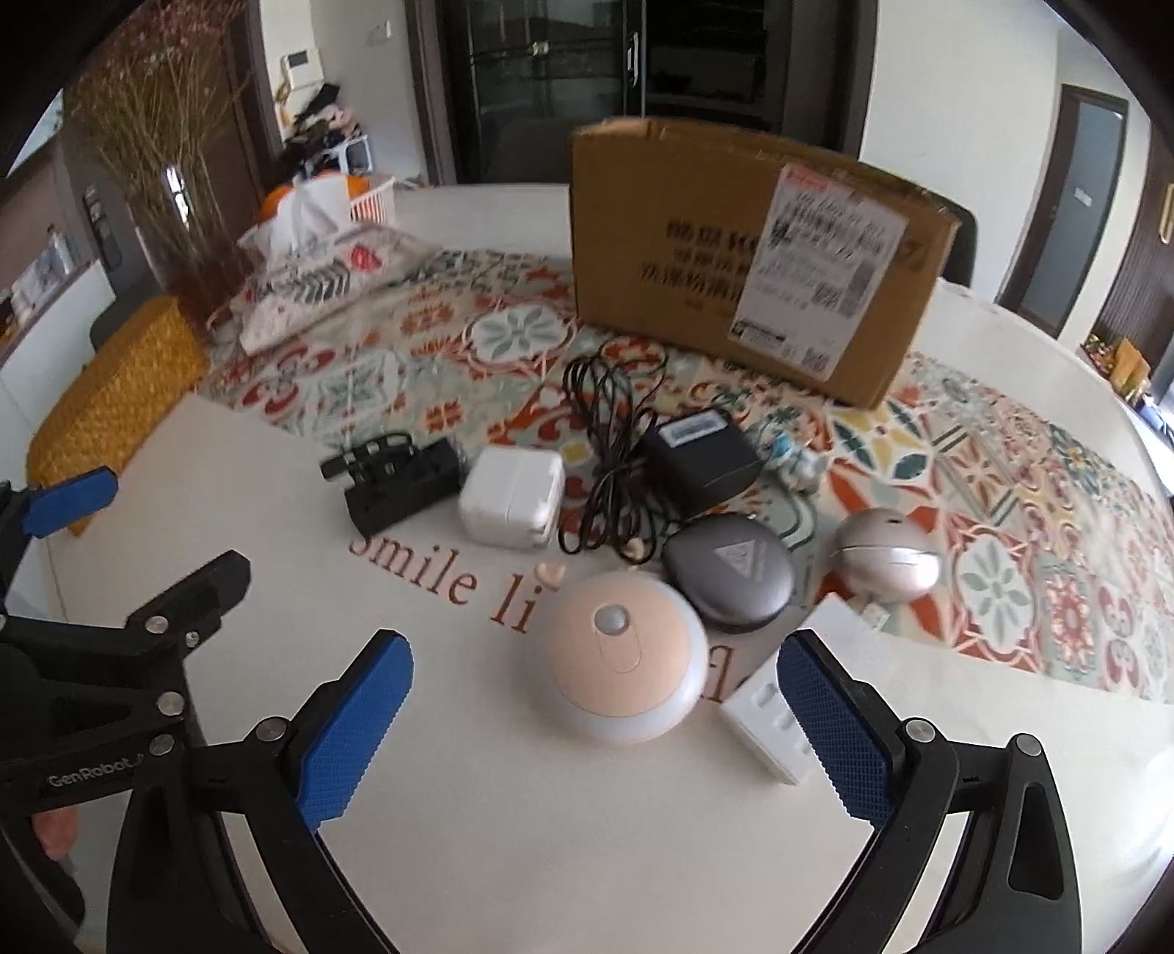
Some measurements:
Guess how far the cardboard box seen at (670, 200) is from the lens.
215 millimeters
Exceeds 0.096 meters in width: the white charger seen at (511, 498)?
no
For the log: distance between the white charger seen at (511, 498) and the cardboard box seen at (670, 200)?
190 millimeters
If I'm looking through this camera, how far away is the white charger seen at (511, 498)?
201 millimeters
